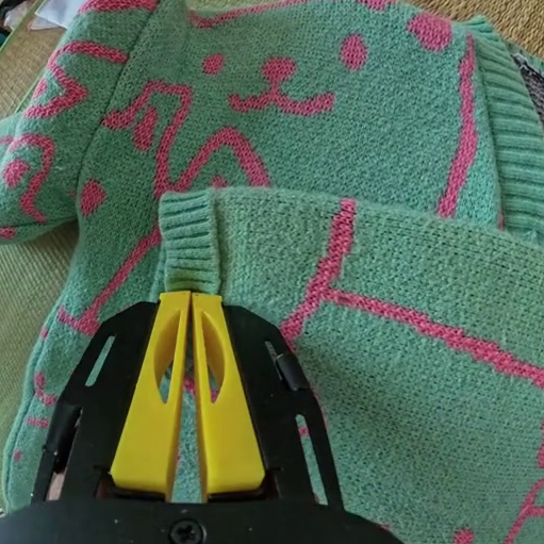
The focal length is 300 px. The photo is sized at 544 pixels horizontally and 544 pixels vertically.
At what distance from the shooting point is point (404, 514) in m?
0.120

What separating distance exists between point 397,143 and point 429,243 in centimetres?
6.1

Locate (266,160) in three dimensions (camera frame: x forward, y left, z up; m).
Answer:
(0.179, 0.001, 0.068)

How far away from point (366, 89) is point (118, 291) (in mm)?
205

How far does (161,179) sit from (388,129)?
0.470 feet

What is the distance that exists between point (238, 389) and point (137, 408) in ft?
0.091

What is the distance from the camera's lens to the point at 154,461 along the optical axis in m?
0.054

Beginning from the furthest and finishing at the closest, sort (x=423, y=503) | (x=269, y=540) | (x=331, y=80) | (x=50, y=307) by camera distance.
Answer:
(x=50, y=307), (x=331, y=80), (x=423, y=503), (x=269, y=540)

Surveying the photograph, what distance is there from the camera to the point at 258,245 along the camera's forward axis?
157 mm

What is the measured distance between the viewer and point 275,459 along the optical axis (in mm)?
62

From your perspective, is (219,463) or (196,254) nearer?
(219,463)

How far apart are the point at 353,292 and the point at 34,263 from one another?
302 millimetres

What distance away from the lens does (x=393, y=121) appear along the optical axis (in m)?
0.161

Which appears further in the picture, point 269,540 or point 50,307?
point 50,307

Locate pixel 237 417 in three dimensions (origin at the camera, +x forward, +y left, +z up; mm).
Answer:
(70, 7, -37)

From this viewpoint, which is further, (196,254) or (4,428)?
(4,428)

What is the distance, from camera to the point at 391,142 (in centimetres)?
16.1

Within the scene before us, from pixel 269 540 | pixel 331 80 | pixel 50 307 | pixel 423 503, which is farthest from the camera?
pixel 50 307

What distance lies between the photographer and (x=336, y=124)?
6.68 inches

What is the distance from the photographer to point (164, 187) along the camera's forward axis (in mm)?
183

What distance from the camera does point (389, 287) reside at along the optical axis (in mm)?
144

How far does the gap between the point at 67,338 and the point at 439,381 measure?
0.244m

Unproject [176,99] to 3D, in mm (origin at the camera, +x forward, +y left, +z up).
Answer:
(184, 59, 122)
